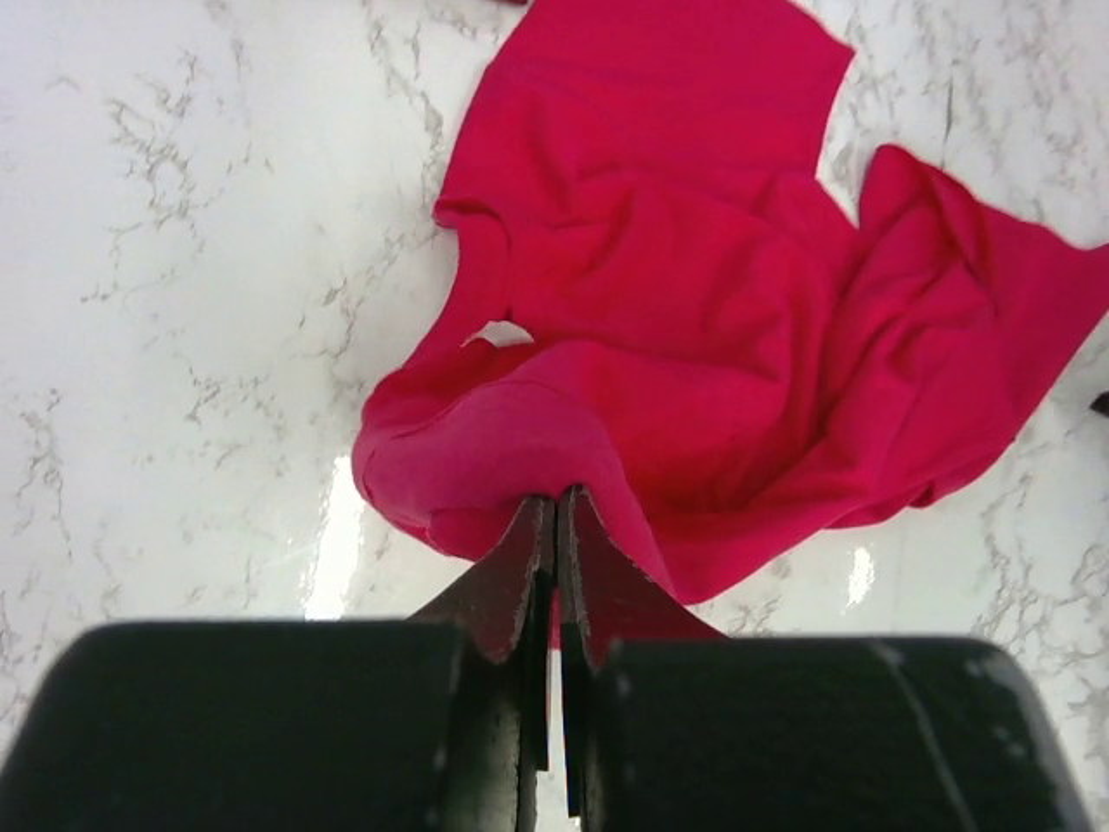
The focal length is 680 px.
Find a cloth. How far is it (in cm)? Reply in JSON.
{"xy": [756, 371], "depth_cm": 38.7}
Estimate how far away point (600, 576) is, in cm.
9.3
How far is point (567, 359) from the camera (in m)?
0.376
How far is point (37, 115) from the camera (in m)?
0.367
